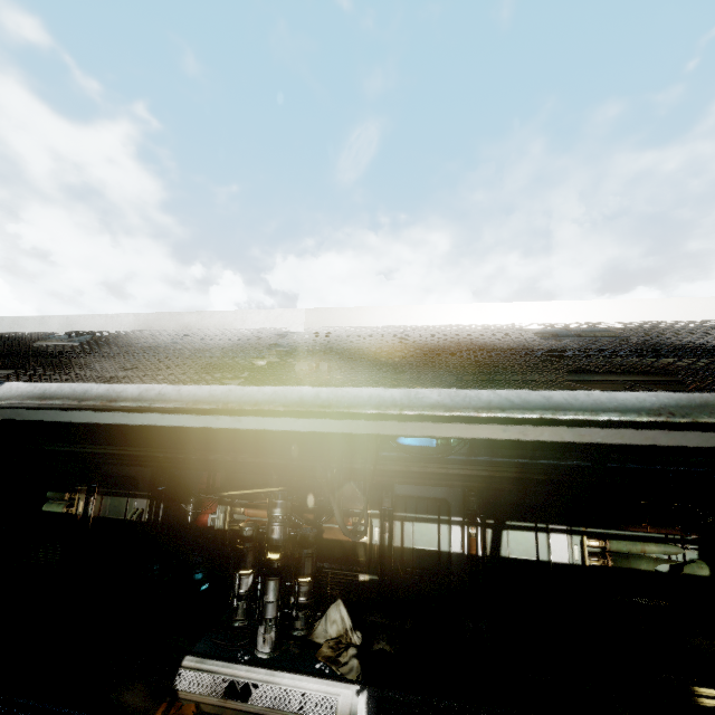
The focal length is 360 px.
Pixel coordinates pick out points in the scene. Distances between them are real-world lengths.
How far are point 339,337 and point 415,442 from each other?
4.80 m

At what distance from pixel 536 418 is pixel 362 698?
659 cm

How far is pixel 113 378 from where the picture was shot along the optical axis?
2020mm

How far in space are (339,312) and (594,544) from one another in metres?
7.01

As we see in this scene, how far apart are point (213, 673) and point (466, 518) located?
191 inches

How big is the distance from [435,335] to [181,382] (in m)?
1.55

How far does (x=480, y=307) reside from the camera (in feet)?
8.53

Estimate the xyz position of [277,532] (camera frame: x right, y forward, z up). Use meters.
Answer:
(-1.38, 6.16, -3.01)

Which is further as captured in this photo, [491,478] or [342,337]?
[491,478]

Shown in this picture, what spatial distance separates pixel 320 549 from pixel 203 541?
4.19m

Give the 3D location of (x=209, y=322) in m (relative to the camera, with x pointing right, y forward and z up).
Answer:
(-1.24, 3.00, 0.29)

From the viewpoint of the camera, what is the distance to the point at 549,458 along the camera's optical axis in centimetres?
782

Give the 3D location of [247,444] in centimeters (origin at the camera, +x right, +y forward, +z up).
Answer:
(-205, 664, -161)

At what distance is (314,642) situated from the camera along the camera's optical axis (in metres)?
6.16

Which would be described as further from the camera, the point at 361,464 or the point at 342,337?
the point at 361,464

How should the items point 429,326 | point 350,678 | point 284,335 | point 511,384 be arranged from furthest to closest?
1. point 350,678
2. point 284,335
3. point 429,326
4. point 511,384

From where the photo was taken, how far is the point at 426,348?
2.07 meters

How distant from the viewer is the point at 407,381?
5.61ft

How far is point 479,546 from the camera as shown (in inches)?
265

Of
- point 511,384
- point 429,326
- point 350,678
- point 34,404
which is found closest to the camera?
point 34,404

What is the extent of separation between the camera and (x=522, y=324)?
99.2 inches

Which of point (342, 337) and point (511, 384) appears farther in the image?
point (342, 337)

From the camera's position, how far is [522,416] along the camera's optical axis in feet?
1.79
